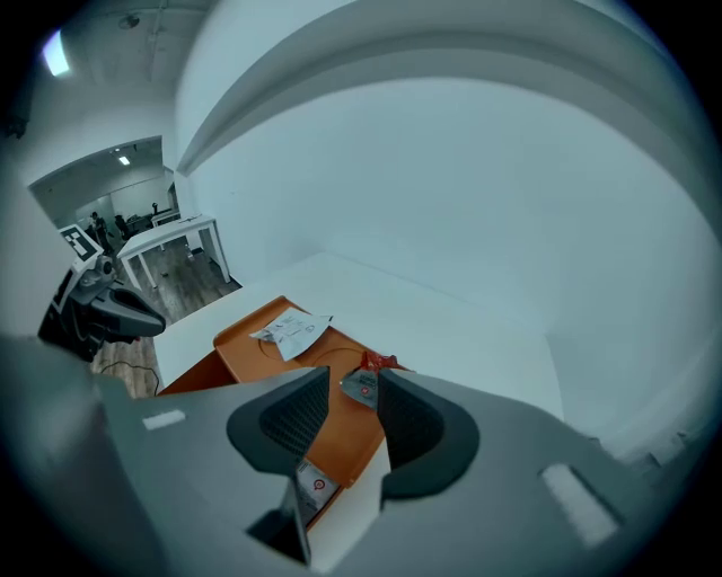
Prompt: From this vantage point, how far off is the orange tray at (254, 344)?
(A) 8.1 inches
(B) 36.9 inches
(C) 17.3 inches
Response: (A)

Prompt: For this image, determine the depth of the small grey packet at (359, 391).
(A) 6.1 inches
(B) 3.6 inches
(C) 10.2 inches
(D) 2.2 inches
Response: (A)

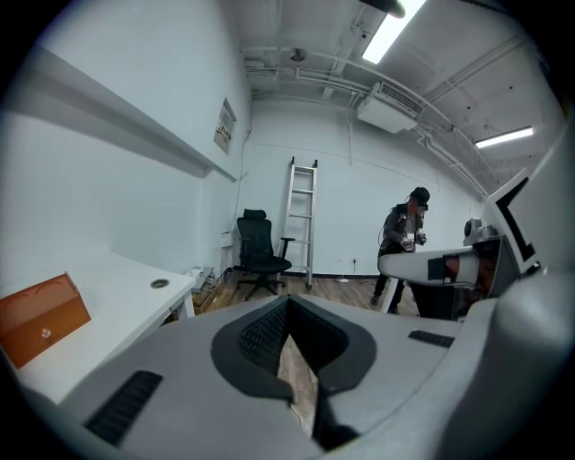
Prompt: From this vantage point, how far off is the point at (199, 312)?
(A) 35.9 inches
(B) 76.7 inches
Response: (A)

Prompt: For this image, determine the depth of the ladder at (312, 226).
(A) 123.7 inches
(B) 75.4 inches
(C) 45.9 inches
(D) 27.9 inches
Response: (B)

